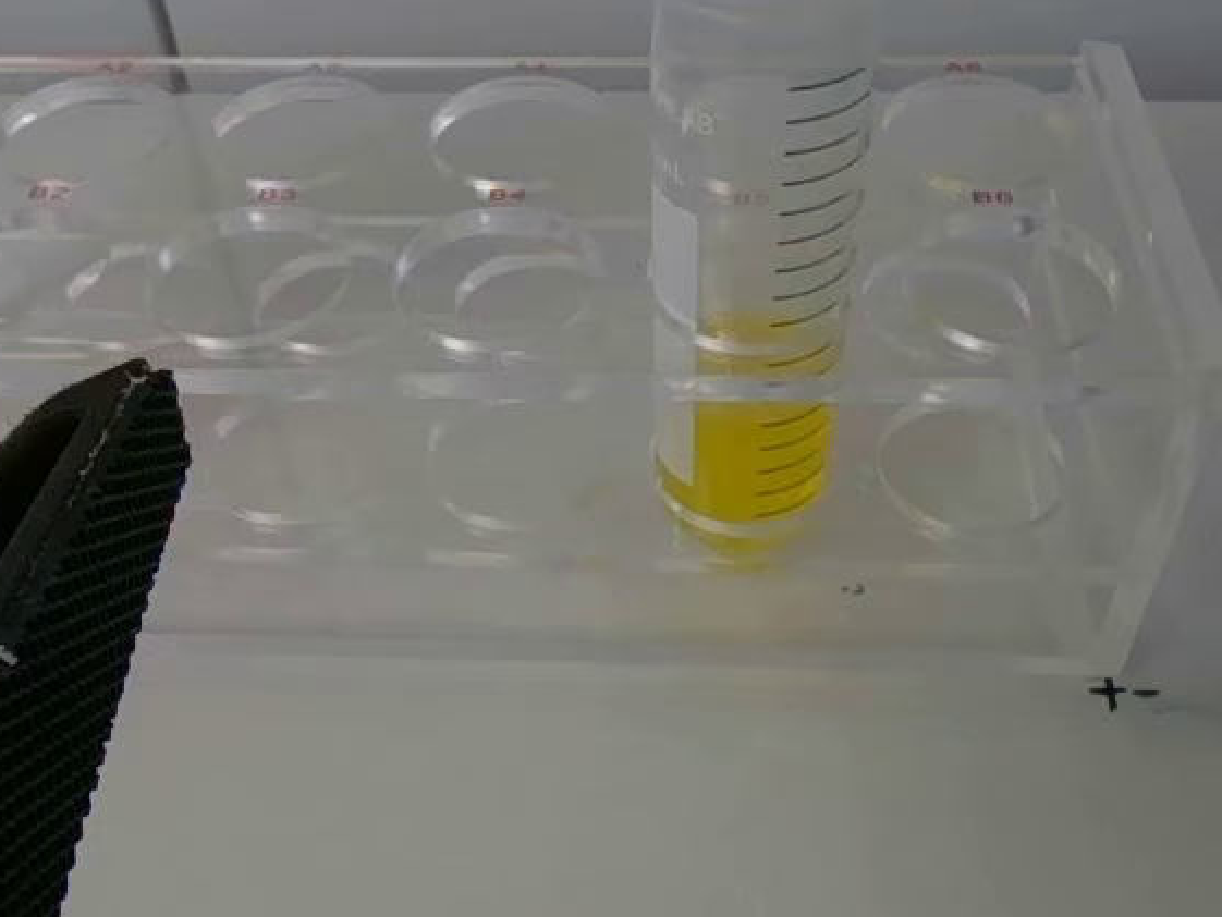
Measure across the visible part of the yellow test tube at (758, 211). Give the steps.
Physical size ≈ 2.6 cm
Opposite edges: (655, 201), (858, 222)
Apparent size = √((858 − 655)² + (222 − 201)²) = 204 px
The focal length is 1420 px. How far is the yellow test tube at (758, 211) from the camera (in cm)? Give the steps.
Depth = focal length × physical size / apparent size = 1420 × 2.6 / 204 = 18.1 cm
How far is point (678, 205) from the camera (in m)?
0.184
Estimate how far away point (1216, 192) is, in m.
0.329
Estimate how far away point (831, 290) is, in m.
0.192
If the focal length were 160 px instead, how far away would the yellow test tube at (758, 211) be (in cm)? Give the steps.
Depth = focal length × physical size / apparent size = 160 × 2.6 / 204 = 2.0 cm
